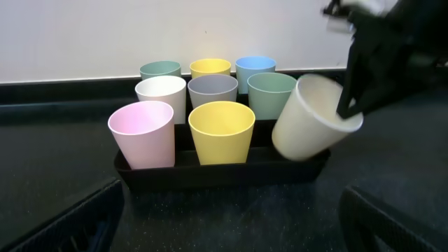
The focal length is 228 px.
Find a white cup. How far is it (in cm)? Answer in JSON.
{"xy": [313, 117], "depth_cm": 22.5}
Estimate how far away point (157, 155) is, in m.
0.271
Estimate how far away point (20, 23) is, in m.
0.421
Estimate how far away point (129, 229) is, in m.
0.246
